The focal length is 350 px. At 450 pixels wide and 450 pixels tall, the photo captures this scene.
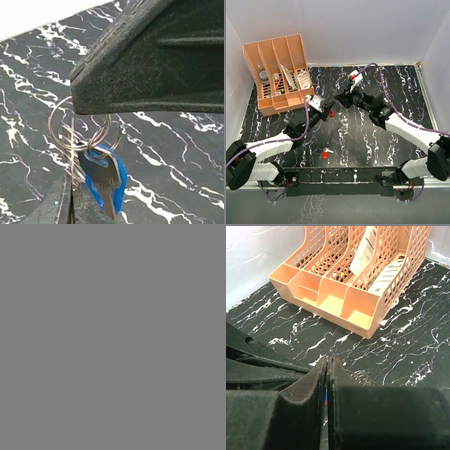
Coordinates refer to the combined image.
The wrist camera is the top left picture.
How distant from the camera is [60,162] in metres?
0.430

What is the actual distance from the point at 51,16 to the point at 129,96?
2.061 ft

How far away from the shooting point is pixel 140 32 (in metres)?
0.114

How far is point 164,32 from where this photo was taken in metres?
0.115

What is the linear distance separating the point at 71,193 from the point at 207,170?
34.9 centimetres

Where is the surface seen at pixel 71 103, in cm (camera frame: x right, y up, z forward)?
(-6.0, 1.1, 51.6)

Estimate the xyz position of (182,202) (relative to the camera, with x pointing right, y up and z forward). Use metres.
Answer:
(0.080, -0.103, 0.405)

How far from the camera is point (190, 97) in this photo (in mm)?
124

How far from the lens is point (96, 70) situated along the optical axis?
0.119 m

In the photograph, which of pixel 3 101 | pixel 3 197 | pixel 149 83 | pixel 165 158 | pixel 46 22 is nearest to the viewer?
pixel 149 83

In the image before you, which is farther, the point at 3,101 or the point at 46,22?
the point at 46,22

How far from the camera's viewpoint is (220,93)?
0.124 m

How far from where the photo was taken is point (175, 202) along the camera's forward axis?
402 millimetres

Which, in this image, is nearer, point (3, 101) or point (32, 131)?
point (32, 131)

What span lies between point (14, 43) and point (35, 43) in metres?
0.038

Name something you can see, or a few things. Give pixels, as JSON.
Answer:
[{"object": "dangling blue key", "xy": [105, 179]}]

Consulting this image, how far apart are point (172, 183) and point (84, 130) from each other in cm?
13.6

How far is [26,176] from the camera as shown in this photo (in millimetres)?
406
